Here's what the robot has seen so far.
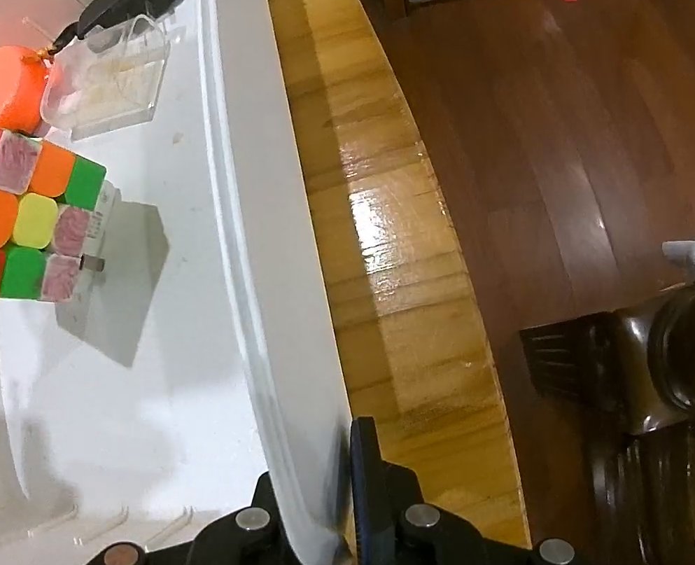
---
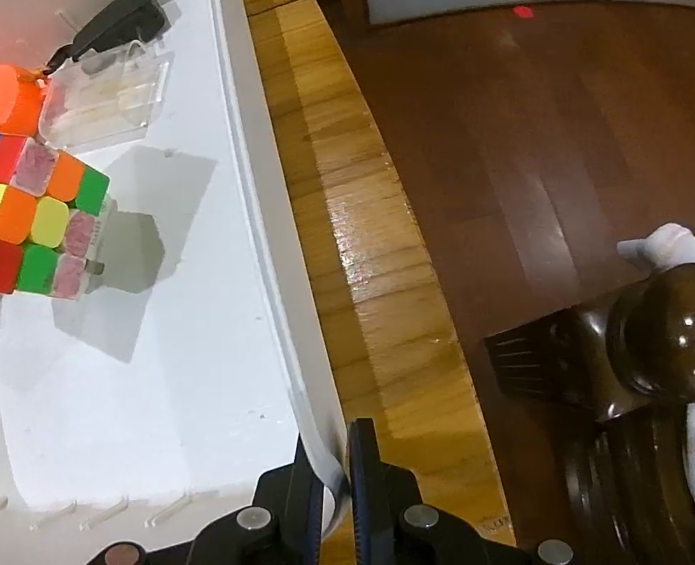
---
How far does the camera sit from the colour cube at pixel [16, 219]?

0.115 meters

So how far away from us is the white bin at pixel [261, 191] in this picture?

0.102 meters

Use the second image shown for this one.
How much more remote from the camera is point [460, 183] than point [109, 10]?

0.659 meters

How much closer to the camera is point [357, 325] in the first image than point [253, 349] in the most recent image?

0.024 meters

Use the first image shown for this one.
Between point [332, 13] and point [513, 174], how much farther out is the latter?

0.623 meters

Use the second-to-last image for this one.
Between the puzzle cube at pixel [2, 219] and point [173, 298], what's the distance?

0.078 meters

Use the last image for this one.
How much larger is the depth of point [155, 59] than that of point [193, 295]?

0.027 meters

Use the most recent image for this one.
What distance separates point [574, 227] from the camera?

0.812 meters

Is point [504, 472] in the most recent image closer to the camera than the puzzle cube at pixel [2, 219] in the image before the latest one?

no

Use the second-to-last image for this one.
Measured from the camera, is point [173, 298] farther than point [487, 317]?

no

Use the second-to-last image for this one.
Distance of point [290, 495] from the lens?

0.064 meters

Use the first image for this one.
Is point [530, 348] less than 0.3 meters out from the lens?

no

